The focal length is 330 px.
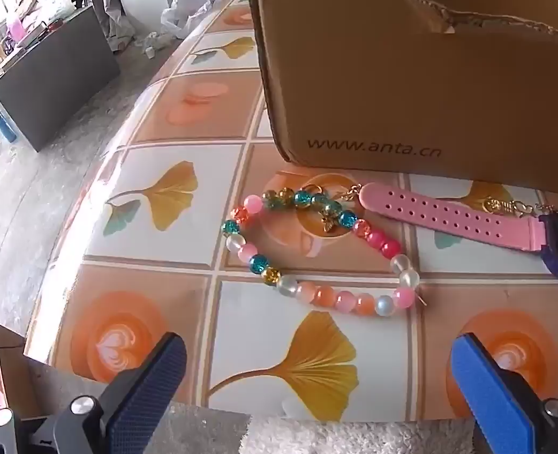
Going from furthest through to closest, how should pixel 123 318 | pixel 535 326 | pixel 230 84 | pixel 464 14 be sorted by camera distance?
1. pixel 230 84
2. pixel 123 318
3. pixel 535 326
4. pixel 464 14

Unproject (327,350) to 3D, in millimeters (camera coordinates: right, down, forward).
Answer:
(21, 54, 137)

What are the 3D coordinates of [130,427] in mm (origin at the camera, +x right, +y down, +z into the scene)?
(-42, 53, 71)

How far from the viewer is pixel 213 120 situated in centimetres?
23.2

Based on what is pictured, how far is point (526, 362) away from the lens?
11.5 centimetres

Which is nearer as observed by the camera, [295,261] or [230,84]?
[295,261]

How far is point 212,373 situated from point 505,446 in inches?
4.76

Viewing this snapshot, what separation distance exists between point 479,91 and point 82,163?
1.15 meters

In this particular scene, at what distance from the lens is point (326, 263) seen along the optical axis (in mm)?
159

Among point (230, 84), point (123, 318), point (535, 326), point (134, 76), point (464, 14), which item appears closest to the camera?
point (464, 14)

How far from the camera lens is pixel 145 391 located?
83mm

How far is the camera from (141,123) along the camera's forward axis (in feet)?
0.81

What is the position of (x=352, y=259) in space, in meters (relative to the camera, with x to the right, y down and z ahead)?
(0.036, 0.016, 0.159)

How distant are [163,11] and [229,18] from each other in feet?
4.61

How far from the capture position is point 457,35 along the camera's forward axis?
10.2cm

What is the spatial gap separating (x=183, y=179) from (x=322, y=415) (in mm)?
156

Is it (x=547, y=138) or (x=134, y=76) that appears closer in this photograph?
(x=547, y=138)

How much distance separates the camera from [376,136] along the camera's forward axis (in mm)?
164

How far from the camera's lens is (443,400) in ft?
0.38

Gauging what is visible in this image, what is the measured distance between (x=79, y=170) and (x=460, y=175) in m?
1.12

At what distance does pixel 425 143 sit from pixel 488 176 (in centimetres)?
5.0

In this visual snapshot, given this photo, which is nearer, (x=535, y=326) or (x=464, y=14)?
(x=464, y=14)

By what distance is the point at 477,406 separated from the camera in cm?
7.8
